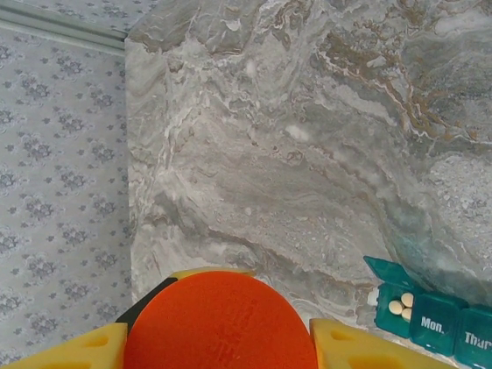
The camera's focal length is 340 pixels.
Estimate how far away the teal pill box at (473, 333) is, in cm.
22.7
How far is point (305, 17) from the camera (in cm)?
34.4
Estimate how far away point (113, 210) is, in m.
0.755
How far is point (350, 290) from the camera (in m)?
0.319
